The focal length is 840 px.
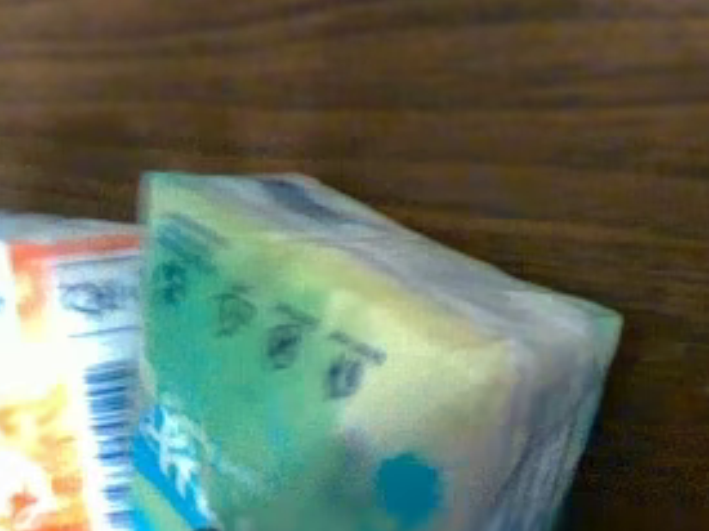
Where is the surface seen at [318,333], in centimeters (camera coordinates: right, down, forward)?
(-0.3, 0.6, 7.2)

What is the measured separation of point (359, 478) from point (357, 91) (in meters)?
0.051

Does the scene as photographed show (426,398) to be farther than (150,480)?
No

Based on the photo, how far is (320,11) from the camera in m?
0.104

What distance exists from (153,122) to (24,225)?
0.025m

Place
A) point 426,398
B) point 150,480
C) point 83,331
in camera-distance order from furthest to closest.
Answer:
point 83,331
point 150,480
point 426,398

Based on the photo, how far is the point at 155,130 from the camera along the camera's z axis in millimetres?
129

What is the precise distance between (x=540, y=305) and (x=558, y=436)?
13 mm

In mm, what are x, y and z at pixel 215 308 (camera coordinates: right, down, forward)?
(-13, 4, 79)

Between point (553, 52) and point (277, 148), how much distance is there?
42 mm

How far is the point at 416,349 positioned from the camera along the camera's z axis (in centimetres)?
6.7

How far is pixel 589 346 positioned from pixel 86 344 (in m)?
0.070

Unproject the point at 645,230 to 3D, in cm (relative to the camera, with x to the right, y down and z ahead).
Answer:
(2.9, -0.3, 8.1)

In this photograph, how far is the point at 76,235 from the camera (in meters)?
0.118

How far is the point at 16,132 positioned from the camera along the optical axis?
0.156 metres

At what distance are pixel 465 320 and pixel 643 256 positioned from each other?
0.024m

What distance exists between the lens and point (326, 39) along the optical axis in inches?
4.11

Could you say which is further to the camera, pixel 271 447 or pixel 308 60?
pixel 308 60

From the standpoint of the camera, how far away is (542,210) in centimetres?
8.8

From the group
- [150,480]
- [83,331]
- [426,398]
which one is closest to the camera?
[426,398]

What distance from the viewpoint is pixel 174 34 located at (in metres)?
0.123

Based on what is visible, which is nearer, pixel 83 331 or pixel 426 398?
pixel 426 398

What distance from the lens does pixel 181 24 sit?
122 mm
